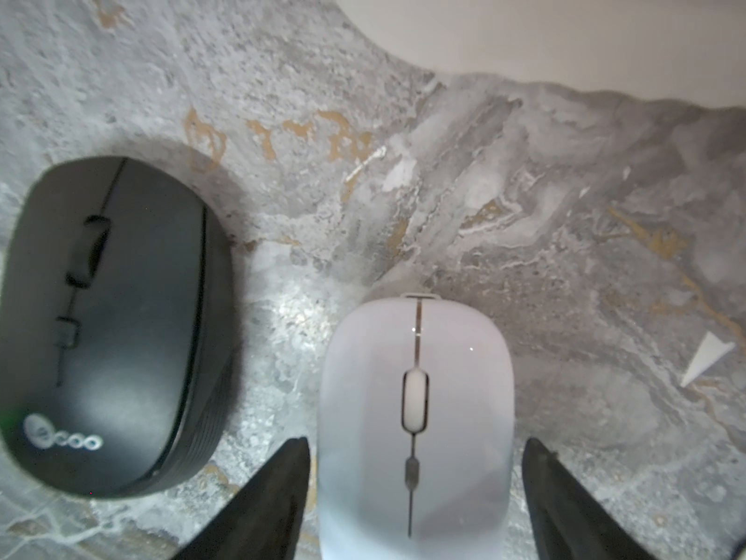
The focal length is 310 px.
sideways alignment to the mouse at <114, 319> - Left 3.0 inches
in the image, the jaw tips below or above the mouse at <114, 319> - Below
